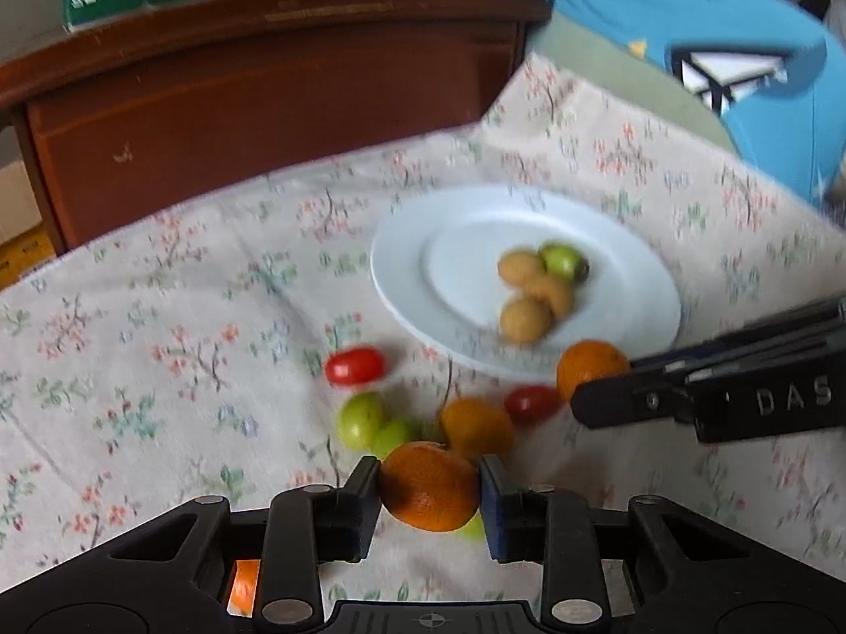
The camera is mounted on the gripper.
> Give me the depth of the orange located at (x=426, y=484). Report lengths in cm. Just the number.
13.7
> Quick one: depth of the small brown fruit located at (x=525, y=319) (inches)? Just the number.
10.3
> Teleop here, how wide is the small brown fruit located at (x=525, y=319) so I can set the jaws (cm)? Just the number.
3.0
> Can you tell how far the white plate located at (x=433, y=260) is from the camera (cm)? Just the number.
32.2
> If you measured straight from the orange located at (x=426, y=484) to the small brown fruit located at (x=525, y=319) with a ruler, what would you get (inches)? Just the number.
5.7
